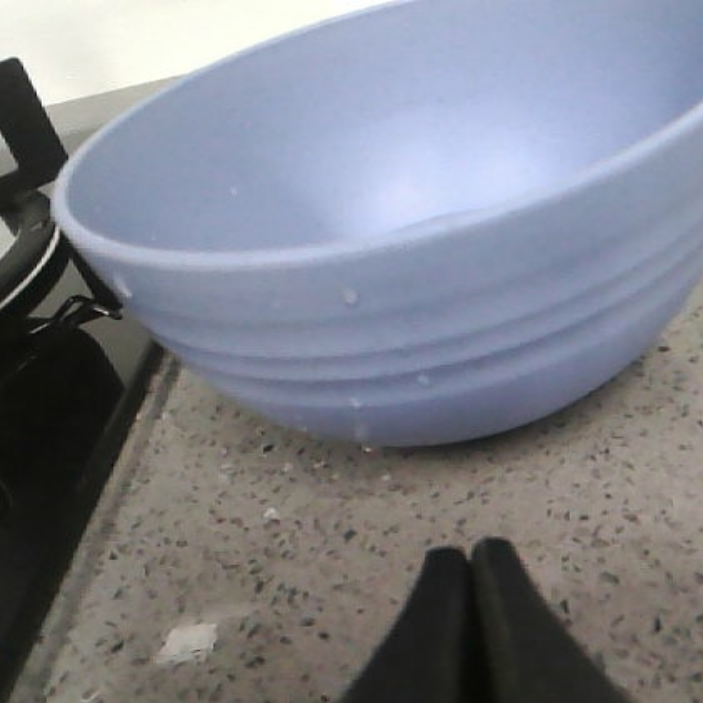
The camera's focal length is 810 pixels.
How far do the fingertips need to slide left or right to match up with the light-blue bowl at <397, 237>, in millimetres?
left 11 millimetres

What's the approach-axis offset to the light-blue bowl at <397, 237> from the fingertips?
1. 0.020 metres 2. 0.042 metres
1.

